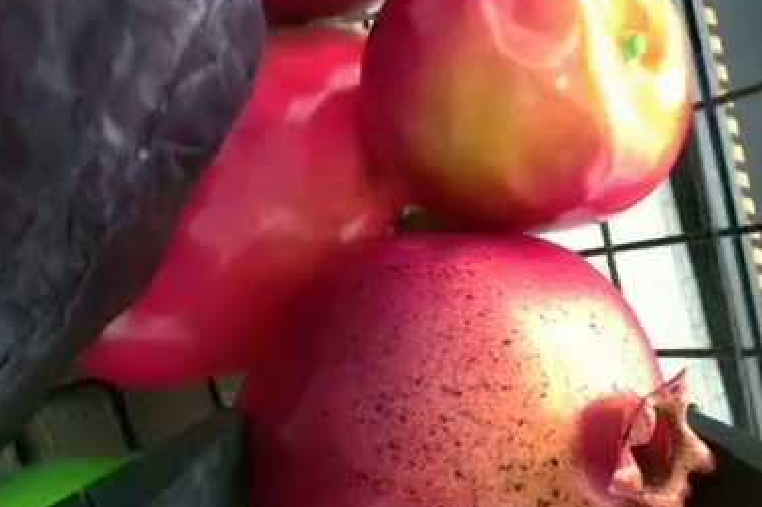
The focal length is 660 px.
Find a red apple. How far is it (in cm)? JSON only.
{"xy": [528, 89], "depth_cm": 11.2}
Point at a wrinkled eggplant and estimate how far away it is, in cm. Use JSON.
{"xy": [27, 235], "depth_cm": 9.2}
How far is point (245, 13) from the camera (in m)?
0.096
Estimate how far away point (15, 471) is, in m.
0.128
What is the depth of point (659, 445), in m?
0.091
